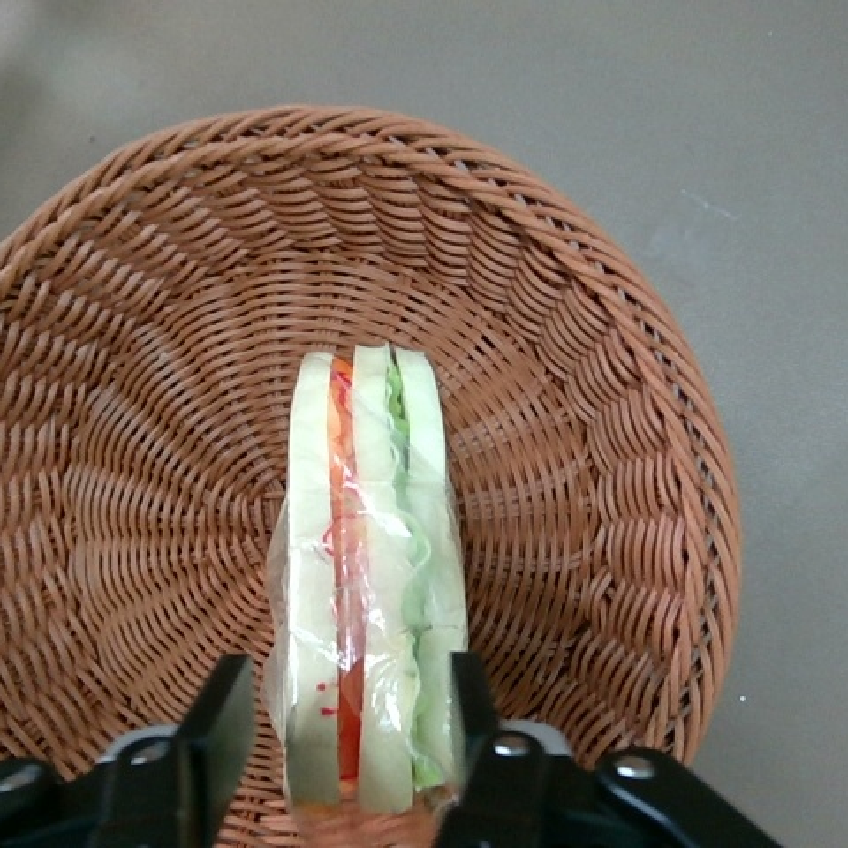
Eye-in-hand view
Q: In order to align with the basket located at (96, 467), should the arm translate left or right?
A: left
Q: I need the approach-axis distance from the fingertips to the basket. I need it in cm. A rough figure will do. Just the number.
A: 13
